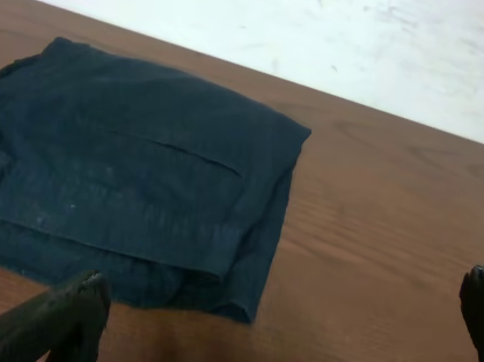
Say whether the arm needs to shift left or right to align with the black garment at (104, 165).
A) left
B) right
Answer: A)
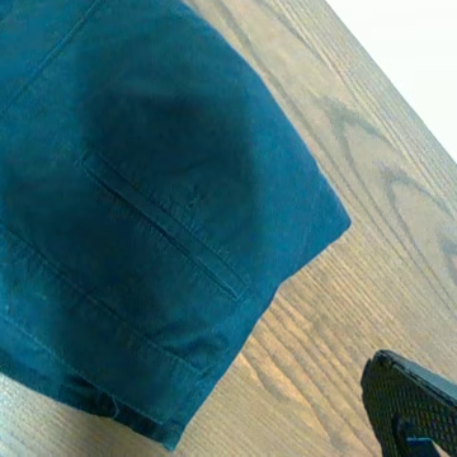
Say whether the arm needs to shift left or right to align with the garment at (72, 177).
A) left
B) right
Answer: A)
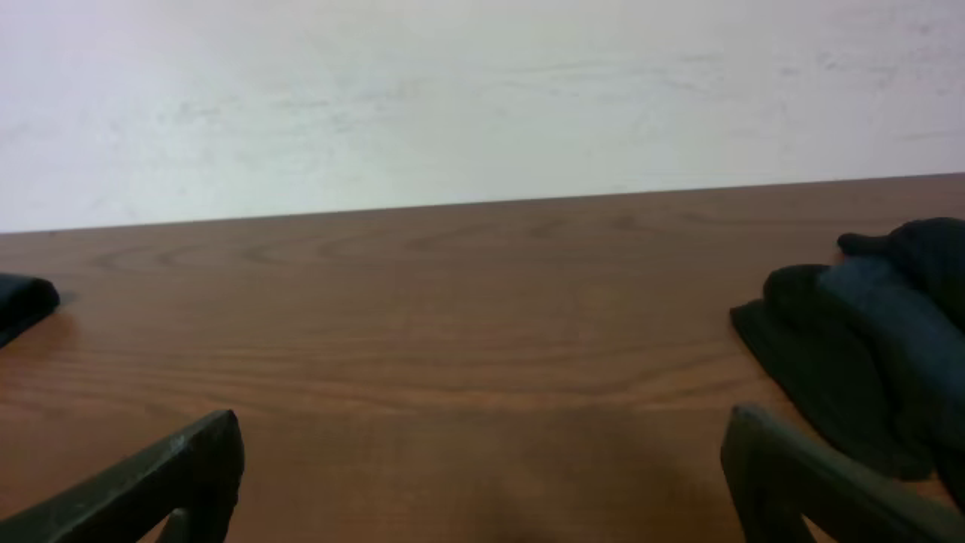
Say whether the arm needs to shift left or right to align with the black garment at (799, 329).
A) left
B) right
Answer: B)
